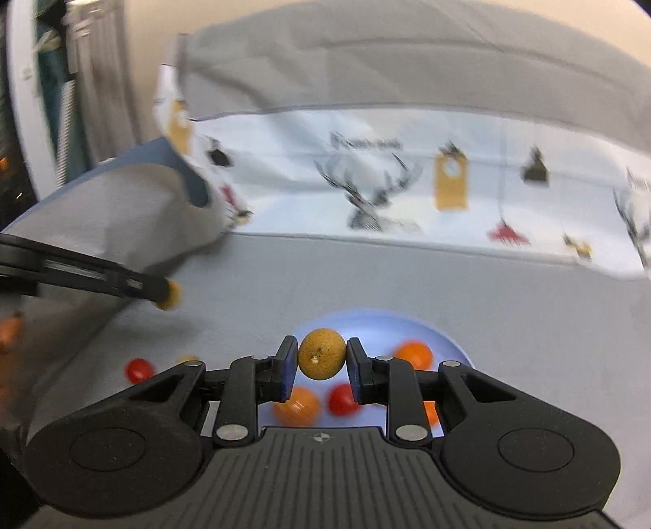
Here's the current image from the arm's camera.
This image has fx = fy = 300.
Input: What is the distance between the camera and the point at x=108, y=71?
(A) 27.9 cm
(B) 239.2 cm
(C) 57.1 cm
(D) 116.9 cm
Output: (C) 57.1 cm
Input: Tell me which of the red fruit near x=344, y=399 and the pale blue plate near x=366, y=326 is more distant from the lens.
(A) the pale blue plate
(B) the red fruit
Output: (A) the pale blue plate
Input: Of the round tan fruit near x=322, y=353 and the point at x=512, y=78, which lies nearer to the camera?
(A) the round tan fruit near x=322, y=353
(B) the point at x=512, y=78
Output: (A) the round tan fruit near x=322, y=353
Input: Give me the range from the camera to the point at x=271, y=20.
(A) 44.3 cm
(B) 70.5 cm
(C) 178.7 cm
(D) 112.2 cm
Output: (A) 44.3 cm
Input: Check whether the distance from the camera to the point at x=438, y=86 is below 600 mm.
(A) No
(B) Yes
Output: (B) Yes
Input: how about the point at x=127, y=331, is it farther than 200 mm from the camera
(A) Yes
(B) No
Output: (A) Yes
